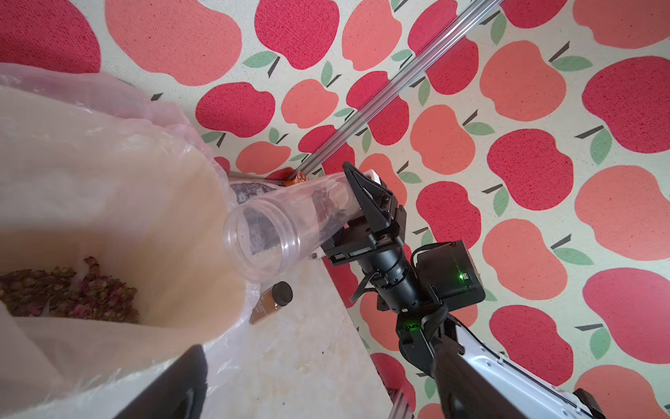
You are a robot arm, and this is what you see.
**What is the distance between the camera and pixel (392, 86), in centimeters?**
76.2 cm

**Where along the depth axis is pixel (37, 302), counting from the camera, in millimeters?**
286 mm

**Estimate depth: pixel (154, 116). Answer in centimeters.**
25.4 cm

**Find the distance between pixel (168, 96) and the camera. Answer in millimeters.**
428 mm

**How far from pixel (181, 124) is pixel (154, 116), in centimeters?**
2.5 cm

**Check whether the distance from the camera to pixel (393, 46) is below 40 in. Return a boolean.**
true

